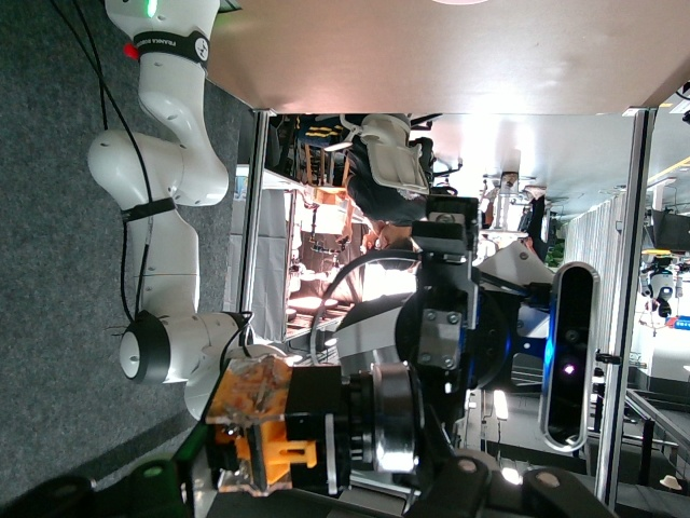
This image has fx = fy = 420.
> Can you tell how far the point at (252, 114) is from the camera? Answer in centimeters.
Somewhere near 147.4cm.
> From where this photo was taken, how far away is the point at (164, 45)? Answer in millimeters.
Roughly 707mm.
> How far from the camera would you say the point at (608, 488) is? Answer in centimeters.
Looks like 113.8cm.
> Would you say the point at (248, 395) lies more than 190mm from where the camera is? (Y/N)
N
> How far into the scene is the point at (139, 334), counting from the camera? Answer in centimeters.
Approximately 57.4cm.
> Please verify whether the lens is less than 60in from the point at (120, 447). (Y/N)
Y
